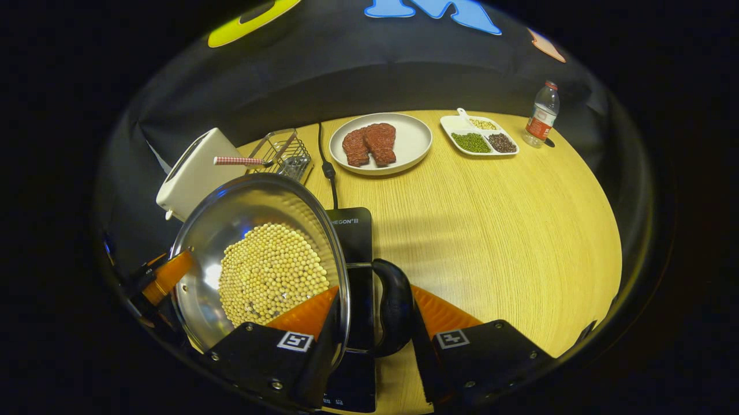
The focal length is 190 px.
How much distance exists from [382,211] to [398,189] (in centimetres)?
5.2

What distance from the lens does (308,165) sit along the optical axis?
1.082 feet

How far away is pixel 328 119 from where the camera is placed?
18.11 inches

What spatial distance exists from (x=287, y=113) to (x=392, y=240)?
47.6cm

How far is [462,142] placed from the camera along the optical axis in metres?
0.322

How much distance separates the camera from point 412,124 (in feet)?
1.195

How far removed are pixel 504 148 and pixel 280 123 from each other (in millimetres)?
592

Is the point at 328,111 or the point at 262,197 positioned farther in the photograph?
the point at 328,111

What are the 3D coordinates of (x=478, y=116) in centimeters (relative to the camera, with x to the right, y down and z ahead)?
(28.3, -28.3, 36.1)

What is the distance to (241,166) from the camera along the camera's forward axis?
13.57 inches

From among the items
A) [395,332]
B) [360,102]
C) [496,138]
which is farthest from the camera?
[360,102]

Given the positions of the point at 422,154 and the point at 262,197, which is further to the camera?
the point at 422,154

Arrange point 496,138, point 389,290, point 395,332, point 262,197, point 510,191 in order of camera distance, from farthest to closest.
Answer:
1. point 496,138
2. point 510,191
3. point 262,197
4. point 389,290
5. point 395,332

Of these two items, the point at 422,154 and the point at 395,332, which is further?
the point at 422,154

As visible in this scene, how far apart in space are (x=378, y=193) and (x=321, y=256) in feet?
0.546

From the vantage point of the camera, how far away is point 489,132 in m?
0.324

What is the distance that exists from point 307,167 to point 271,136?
10.4 centimetres

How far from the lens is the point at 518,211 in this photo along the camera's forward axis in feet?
0.767

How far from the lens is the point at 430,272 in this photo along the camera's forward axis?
0.219 metres

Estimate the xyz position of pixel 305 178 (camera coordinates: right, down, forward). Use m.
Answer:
(-0.119, -0.070, 0.322)

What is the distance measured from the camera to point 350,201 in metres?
0.303

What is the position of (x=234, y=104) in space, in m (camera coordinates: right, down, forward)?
(-0.401, -0.363, 0.340)

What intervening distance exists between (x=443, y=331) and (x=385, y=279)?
0.058 metres
